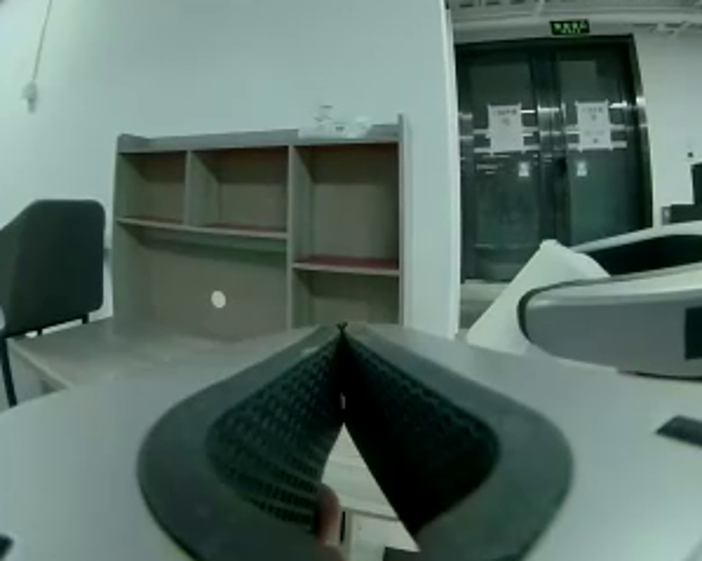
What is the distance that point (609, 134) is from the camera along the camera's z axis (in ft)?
9.105

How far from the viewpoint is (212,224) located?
0.947 meters

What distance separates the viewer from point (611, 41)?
249.3 cm

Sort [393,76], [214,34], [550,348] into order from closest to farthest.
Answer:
[550,348]
[393,76]
[214,34]

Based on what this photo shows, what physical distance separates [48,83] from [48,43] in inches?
9.54

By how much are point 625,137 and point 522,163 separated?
1.076 m

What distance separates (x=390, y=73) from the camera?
0.763 m

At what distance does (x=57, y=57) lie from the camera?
3.670ft

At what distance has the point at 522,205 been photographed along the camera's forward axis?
315.4 centimetres

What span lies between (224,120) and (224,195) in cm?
22.6

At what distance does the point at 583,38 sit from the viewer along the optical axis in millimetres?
2563

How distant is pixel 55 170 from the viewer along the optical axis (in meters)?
1.227

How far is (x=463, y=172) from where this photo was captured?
3.216m

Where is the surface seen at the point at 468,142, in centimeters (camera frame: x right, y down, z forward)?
(115.1, -126.5, 312.9)

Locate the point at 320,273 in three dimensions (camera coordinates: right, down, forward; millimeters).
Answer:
(-77, -16, 925)

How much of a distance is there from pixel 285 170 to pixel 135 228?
1.842 ft

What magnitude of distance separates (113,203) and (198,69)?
19.75 inches

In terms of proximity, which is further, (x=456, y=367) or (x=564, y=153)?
(x=564, y=153)

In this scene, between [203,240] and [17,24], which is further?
[17,24]

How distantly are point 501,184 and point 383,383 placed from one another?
3.484 meters

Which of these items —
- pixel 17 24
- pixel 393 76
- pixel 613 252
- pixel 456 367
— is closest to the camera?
pixel 456 367

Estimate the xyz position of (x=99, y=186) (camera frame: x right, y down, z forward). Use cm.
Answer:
(-95.8, -29.5, 114.3)
